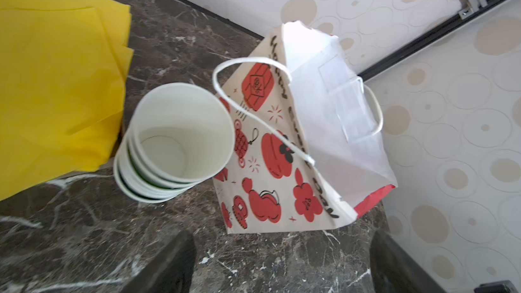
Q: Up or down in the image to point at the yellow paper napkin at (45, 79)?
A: up
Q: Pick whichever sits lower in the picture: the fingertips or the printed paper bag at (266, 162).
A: the fingertips
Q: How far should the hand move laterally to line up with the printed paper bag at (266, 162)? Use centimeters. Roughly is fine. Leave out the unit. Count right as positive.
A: -2
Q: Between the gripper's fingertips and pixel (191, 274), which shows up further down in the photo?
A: pixel (191, 274)
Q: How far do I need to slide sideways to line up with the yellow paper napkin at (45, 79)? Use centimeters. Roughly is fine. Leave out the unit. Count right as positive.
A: -28
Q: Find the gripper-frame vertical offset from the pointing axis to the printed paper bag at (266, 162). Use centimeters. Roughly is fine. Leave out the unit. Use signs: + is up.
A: -8
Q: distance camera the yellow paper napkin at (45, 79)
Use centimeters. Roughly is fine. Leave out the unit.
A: 25
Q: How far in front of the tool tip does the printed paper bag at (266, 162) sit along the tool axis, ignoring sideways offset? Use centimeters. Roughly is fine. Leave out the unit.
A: 16
